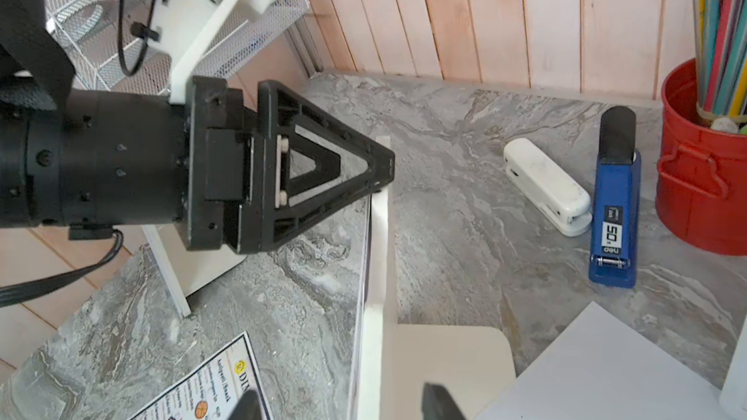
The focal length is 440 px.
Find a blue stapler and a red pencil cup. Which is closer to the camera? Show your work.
Blue stapler: at (617, 178), depth ~ 37.3 cm
Red pencil cup: at (721, 173), depth ~ 30.3 cm
Comparison: 30.3 < 37.3
Closer to the camera: red pencil cup
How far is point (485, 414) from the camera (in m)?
0.331
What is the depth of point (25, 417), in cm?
50.9
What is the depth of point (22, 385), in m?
0.549
